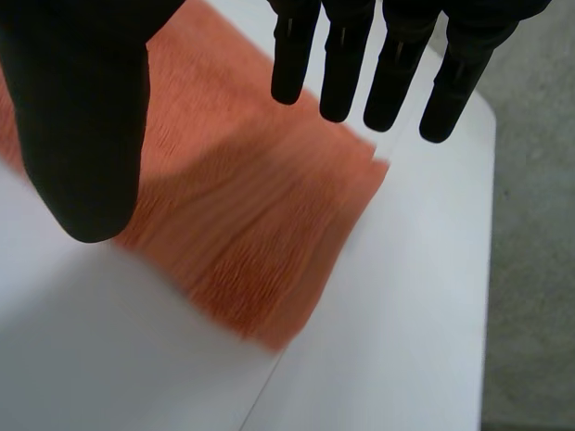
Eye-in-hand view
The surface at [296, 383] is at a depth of 17.0 cm.
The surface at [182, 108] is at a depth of 22.3 cm.
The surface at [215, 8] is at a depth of 29.7 cm.
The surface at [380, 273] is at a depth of 23.6 cm.
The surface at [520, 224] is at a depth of 69.6 cm.
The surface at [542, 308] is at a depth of 78.2 cm.
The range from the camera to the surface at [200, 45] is 26.1 cm.
